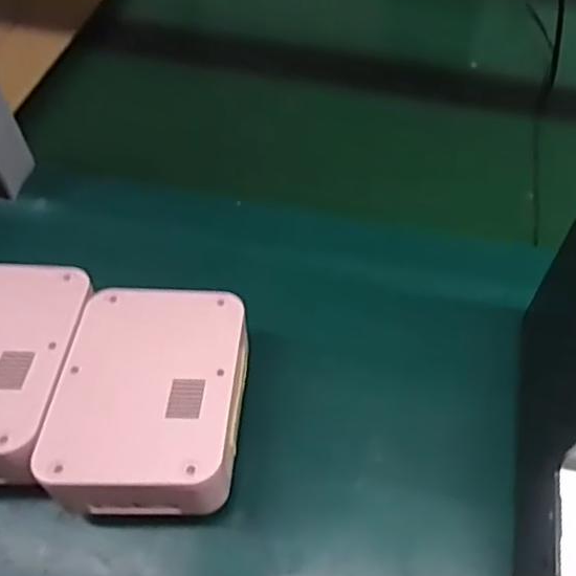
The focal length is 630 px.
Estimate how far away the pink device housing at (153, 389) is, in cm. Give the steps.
Opposite edges: (139, 289), (139, 516)
Physical size ~ 13.6 cm
Apparent size = 516 - 289 = 227 px
Distance = focal length * physical size / apparent size = 630 * 13.6 / 227 = 37.7 cm
